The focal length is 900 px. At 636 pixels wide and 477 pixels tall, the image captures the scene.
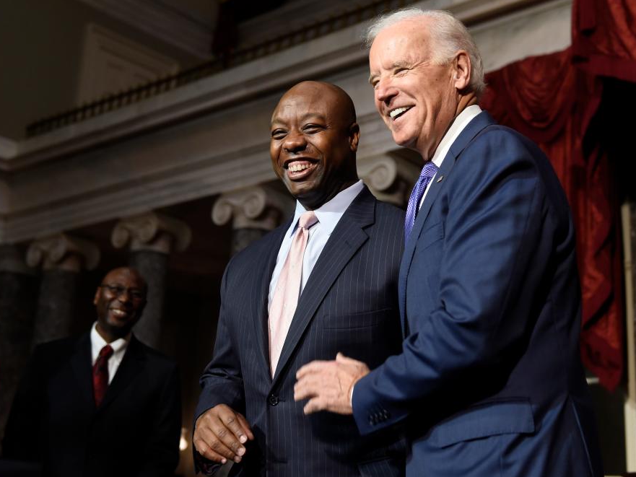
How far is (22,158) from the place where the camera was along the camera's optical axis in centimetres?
1174

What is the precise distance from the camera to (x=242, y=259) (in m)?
2.89

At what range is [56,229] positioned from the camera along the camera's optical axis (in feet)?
38.1

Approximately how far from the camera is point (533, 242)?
188cm

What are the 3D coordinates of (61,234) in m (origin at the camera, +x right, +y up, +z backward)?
(-3.30, 0.05, -11.62)

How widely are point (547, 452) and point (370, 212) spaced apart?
113 cm

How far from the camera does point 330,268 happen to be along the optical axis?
256 centimetres

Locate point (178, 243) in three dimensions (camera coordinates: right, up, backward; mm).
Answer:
(-1679, -61, -10884)

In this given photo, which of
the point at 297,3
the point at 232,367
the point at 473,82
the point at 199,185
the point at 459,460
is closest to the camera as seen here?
the point at 459,460

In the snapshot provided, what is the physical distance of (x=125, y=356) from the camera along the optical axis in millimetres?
4861

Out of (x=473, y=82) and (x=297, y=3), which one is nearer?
(x=473, y=82)

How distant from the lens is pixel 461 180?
6.51 feet

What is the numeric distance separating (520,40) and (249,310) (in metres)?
5.40

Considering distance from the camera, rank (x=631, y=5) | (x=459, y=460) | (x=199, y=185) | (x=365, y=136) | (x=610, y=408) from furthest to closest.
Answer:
1. (x=199, y=185)
2. (x=365, y=136)
3. (x=610, y=408)
4. (x=631, y=5)
5. (x=459, y=460)

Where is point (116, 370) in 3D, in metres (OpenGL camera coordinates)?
(-1.07, -0.70, -4.80)

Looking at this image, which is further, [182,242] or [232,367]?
[182,242]

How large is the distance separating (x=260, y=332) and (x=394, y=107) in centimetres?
76

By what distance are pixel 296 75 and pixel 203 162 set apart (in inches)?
63.6

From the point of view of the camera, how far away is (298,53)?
29.2 feet

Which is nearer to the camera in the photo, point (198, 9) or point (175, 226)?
point (175, 226)

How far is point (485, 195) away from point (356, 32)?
6672 mm

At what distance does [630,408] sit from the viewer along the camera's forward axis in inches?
267

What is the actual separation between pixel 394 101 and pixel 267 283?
0.74m
